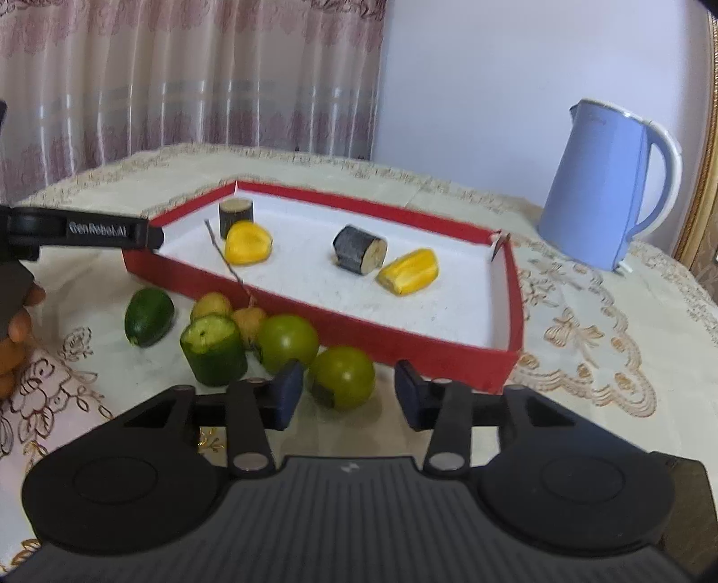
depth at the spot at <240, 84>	94.4 cm
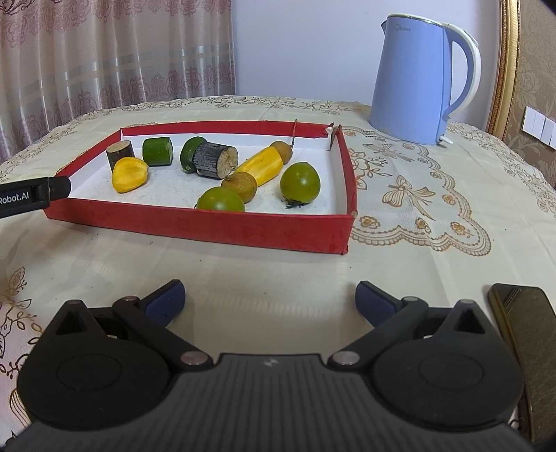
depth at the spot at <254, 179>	22.7 cm
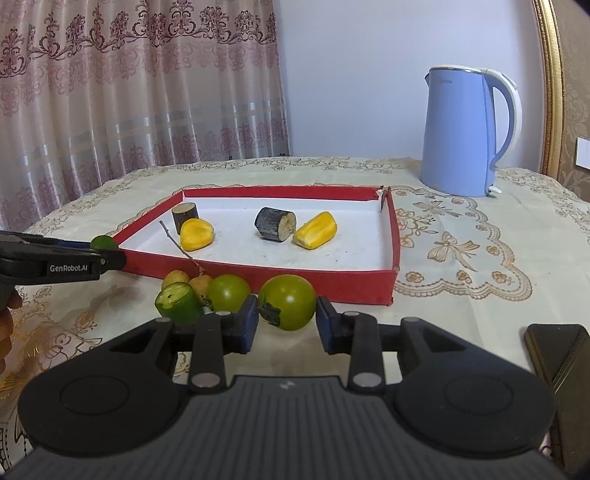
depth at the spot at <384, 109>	111.1 cm
